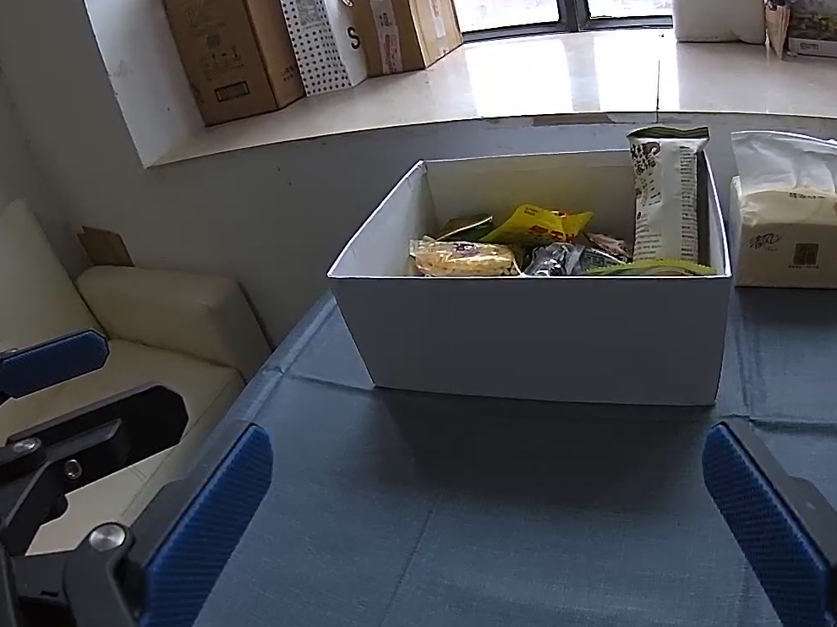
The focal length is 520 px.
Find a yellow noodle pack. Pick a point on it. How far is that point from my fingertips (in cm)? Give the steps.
Where the fingertips would meet: at (486, 420), depth ≈ 12.9 cm
Yellow noodle pack: at (463, 258), depth ≈ 41.6 cm
Ahead = object depth - fingertip depth = 41.6 - 12.9 = 28.7 cm
Right of the fingertips ≈ -1.6 cm
Down from the fingertips ≈ -5.2 cm
Straight-line distance = sqrt(ahead^2 + right^2 + down^2) = sqrt(28.7^2 + (-1.6)^2 + (-5.2)^2) = 29.2 cm
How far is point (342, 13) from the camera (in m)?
0.86
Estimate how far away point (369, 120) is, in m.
0.69
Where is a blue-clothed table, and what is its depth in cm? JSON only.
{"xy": [491, 578], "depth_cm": 28.5}
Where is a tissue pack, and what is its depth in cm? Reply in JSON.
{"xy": [800, 232], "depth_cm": 39.8}
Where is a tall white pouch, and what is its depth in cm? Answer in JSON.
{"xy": [667, 198], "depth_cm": 41.0}
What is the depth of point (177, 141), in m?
0.92
